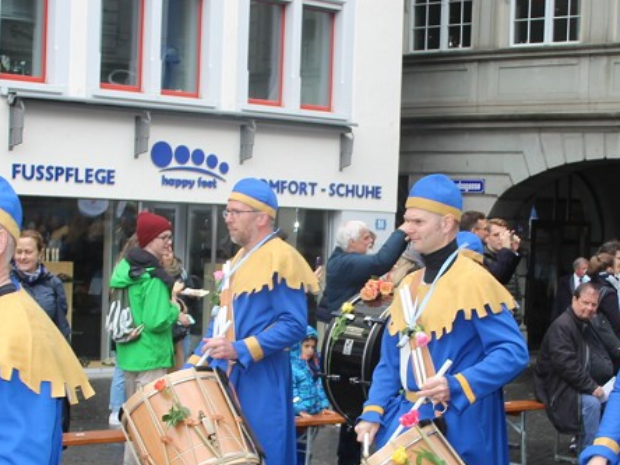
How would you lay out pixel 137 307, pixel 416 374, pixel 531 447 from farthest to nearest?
1. pixel 531 447
2. pixel 137 307
3. pixel 416 374

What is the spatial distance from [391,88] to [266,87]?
2.18m

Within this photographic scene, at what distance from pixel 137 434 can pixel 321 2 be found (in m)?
15.3

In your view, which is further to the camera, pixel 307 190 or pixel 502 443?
pixel 307 190

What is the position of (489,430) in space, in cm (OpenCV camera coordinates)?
(83, 92, 658)

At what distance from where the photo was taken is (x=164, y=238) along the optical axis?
10.6 metres

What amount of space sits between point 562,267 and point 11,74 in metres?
11.1

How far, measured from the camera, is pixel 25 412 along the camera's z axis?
4.03 meters

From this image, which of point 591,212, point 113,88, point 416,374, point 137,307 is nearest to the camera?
point 416,374

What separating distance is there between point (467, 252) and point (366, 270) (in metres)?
3.42

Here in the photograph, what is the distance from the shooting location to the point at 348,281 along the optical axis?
10.6 meters

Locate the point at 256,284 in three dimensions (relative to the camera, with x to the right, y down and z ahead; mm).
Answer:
(-272, 263, 7263)

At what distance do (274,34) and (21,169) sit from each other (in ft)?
15.0

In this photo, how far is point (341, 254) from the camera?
10689 mm

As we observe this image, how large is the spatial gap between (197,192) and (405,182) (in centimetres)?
626

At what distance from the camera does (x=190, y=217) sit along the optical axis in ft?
65.6

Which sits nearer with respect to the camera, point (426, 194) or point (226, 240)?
point (426, 194)

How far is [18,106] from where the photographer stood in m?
17.9

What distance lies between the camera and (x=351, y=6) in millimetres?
21455

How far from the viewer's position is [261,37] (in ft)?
67.8

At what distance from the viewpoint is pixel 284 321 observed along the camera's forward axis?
7.30 meters

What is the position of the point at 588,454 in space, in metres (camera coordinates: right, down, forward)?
(1.06, 0.85, 5.40)

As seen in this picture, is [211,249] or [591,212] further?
[591,212]
